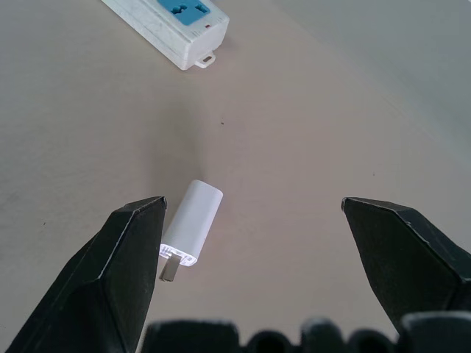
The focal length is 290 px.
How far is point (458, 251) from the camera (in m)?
0.063
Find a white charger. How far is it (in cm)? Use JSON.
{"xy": [184, 238], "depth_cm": 17.6}
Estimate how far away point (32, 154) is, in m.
0.185
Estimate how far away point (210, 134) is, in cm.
23.7
